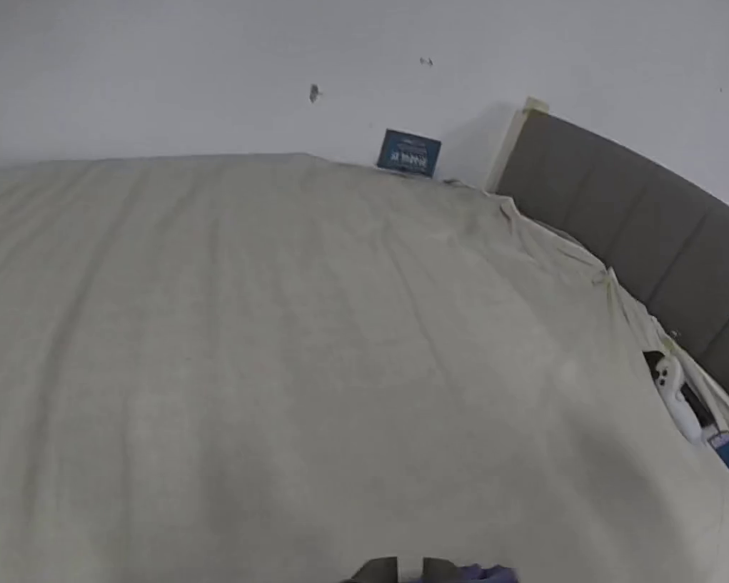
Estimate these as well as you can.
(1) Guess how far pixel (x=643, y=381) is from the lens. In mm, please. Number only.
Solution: 483
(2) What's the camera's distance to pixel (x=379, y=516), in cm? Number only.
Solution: 25.7
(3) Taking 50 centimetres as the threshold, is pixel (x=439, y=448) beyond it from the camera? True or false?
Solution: False
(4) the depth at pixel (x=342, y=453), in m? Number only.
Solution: 0.298
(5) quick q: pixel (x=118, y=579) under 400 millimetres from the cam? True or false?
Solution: True
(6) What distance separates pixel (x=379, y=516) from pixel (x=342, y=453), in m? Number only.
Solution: 0.060
